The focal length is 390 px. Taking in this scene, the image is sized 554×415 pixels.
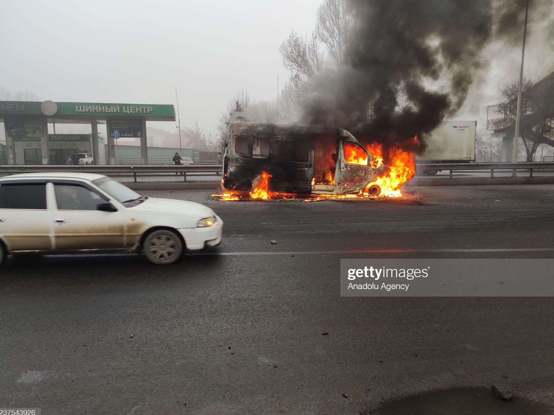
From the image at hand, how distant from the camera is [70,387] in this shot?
278 centimetres

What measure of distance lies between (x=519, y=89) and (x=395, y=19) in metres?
9.18

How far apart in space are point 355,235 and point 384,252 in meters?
1.27

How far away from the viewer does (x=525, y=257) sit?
591cm

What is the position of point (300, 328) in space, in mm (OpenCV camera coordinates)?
(224, 1135, 3624)

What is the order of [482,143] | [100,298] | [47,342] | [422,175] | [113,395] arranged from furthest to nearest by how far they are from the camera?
[482,143] → [422,175] → [100,298] → [47,342] → [113,395]

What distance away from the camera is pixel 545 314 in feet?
12.8

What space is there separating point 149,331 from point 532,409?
304 centimetres

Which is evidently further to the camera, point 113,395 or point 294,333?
point 294,333

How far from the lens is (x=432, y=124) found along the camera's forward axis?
14.7 meters

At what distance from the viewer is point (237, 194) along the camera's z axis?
12.8 m

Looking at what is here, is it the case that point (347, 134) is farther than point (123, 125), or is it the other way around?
point (123, 125)

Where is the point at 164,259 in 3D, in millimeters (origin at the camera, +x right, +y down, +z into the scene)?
(-1600, 742, 5558)

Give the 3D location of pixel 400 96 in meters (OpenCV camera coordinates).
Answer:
(4.84, -4.35, 15.02)

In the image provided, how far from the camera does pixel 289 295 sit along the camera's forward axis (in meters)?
4.42

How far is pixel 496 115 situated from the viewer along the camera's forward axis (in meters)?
32.6

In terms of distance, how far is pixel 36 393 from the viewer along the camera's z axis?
2.71 metres

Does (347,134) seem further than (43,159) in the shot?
No

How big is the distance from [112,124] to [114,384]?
34.0 m

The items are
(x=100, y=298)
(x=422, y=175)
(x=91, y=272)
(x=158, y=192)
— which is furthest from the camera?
(x=422, y=175)

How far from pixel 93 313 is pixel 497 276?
4.88m

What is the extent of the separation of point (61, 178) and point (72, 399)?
374cm

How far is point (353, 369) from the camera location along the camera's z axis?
296 cm
